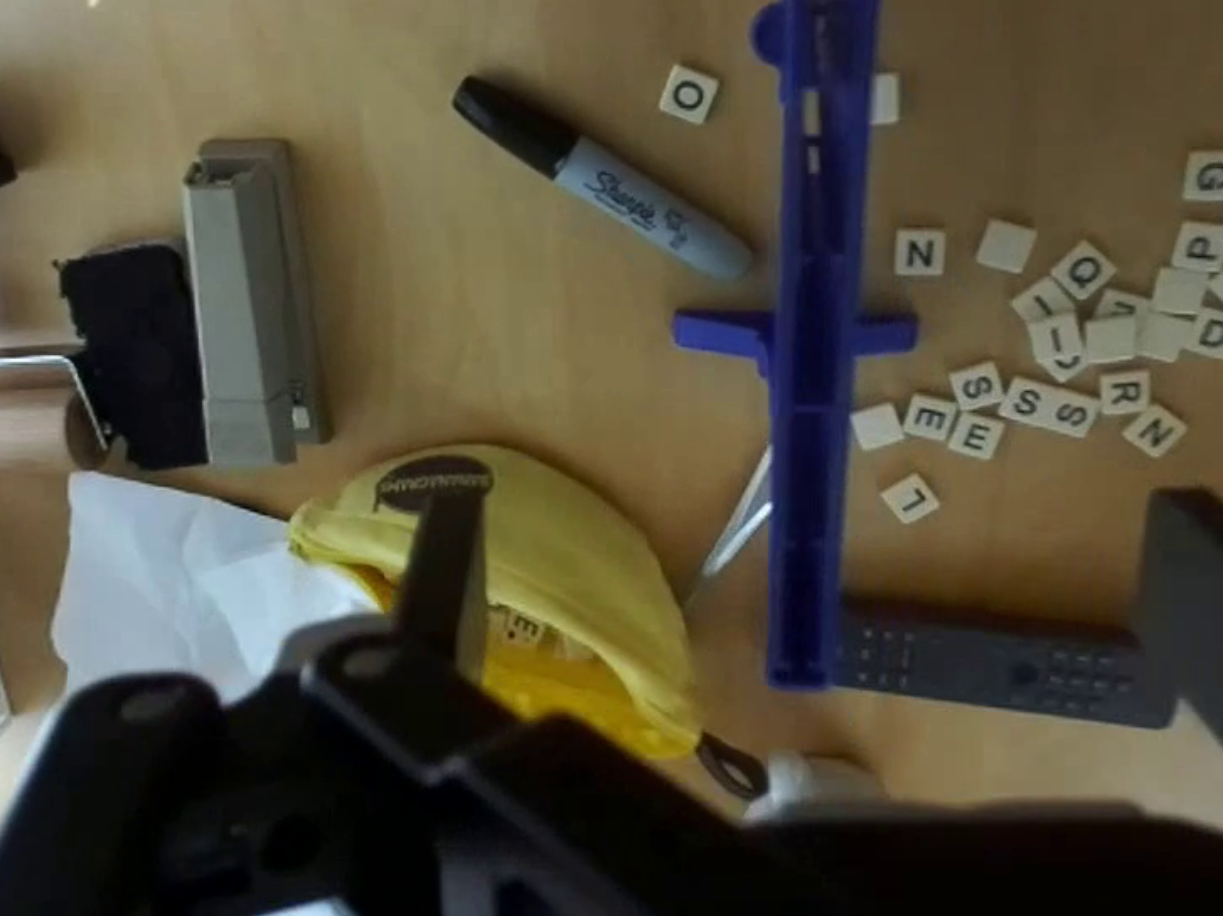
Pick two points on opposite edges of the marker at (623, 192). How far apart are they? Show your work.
Actual span ≈ 13.7 cm
Opposite edges: (461, 84), (747, 275)
Span in pixels = sqrt((747 - 461)^2 + (275 - 84)^2) = 344 px
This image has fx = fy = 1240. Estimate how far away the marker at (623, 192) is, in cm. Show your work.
Depth = focal length * actual span / span in pixels = 1240 * 13.7 / 344 = 49.4 cm
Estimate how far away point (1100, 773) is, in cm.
59.5
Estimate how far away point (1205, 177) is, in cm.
47.0
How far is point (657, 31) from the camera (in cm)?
47.5
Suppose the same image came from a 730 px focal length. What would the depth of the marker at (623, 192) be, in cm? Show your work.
Depth = focal length * actual span / span in pixels = 730 * 13.7 / 344 = 29.1 cm
